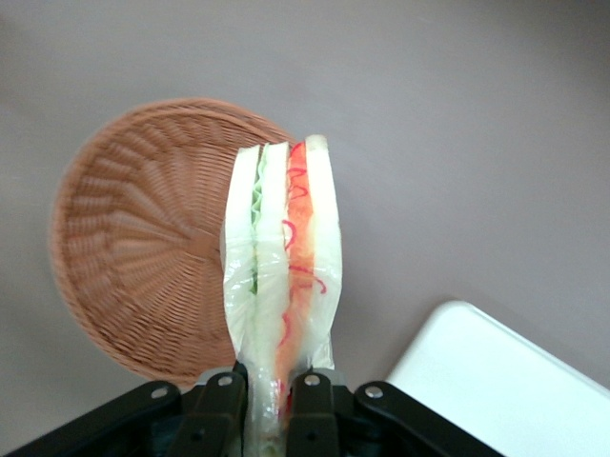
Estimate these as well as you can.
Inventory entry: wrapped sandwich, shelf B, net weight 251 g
Check: the basket seen at (x=143, y=248) nearer than 860 mm to camera? -> yes
Is the distance from the camera to the point at (x=248, y=248) greater than the distance to the point at (x=370, y=250)? -> no
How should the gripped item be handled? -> Gently, without squeezing hard
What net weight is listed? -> The listed net weight is 251 g.
For this image, is the camera closer to the point at (x=291, y=236) or not, when compared with the point at (x=113, y=25)? -> yes
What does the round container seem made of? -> Woven wicker
Which one is more distant from the lens: the sandwich seen at (x=283, y=257) or the point at (x=391, y=375)? -> the point at (x=391, y=375)
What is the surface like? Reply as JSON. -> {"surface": "plain, smooth", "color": "gray"}
